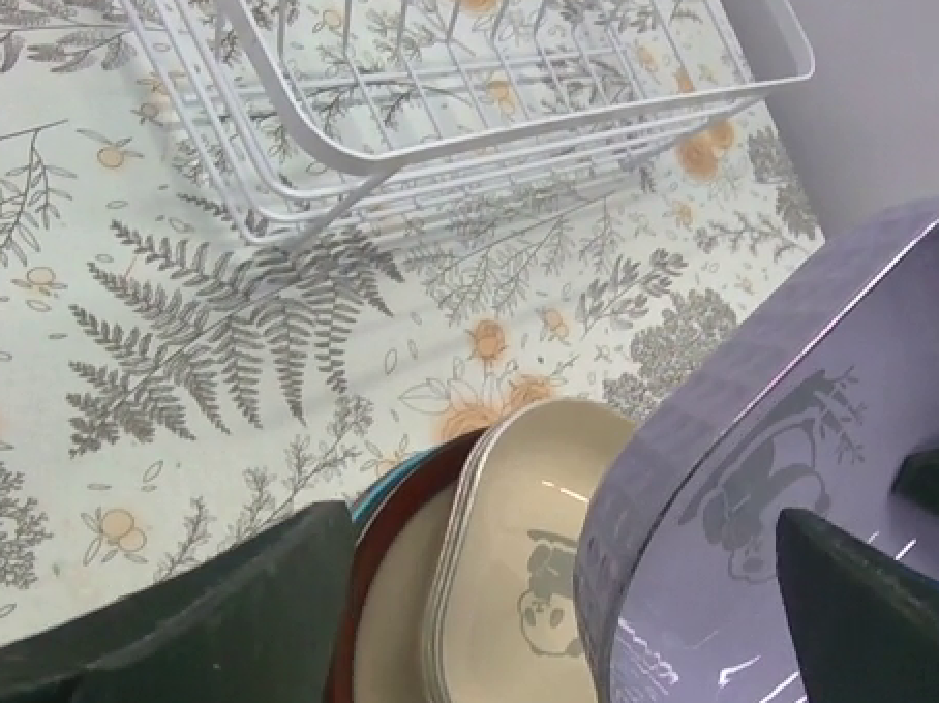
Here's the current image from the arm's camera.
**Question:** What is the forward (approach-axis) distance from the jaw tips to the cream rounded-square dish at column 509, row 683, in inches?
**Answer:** 1.6

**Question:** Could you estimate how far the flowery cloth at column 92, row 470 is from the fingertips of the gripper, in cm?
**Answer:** 20.8

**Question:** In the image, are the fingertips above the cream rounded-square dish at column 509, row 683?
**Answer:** yes

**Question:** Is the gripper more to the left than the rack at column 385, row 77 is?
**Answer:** no

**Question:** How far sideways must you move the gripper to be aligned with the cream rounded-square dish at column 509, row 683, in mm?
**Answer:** 21 left

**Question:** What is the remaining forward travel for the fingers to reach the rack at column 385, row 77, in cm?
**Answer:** 30.1

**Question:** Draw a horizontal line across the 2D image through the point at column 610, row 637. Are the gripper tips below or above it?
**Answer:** above

